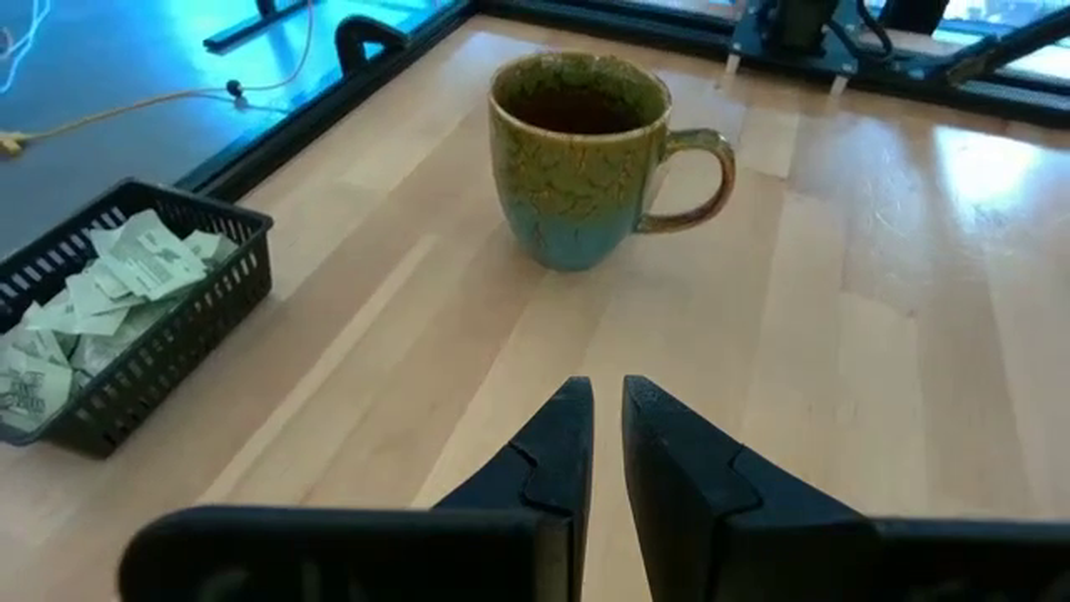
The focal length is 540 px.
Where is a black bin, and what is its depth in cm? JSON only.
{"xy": [97, 418], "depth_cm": 24.9}
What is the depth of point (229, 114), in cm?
208.9
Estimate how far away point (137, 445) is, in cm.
27.2
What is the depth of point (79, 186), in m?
1.77
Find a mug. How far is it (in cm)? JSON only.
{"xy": [585, 141], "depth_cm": 26.7}
